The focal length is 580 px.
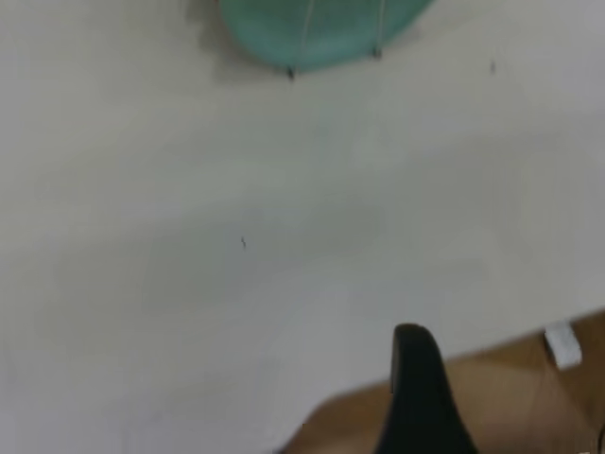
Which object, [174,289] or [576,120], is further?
[576,120]

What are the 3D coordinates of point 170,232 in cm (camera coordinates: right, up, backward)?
(-10.7, 0.1, -45.0)

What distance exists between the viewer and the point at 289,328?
0.428 m

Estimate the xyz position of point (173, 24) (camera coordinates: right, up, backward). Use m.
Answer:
(-0.122, 0.190, -0.527)

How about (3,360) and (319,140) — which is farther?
(319,140)

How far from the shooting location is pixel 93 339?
415mm

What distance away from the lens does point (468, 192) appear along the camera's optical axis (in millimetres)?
483

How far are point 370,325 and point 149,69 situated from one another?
29.0 cm

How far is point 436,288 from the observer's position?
1.471 ft

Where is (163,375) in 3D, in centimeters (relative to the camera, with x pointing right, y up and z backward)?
(-10.3, -9.9, -41.0)

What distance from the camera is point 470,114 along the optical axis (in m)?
0.513

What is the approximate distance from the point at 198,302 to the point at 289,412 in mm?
104

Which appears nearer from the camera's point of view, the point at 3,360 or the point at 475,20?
the point at 3,360

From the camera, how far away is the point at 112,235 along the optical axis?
1.461ft

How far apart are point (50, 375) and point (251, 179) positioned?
206 mm

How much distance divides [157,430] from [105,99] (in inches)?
10.75

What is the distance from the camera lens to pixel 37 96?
48.7 centimetres

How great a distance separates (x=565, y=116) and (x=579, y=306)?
0.175 meters

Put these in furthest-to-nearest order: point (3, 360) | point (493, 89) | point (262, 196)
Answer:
point (493, 89) > point (262, 196) > point (3, 360)

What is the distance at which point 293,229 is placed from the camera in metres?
0.458

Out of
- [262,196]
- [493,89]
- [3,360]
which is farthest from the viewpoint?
[493,89]

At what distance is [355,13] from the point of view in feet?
1.617

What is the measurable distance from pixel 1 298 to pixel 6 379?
0.059 metres
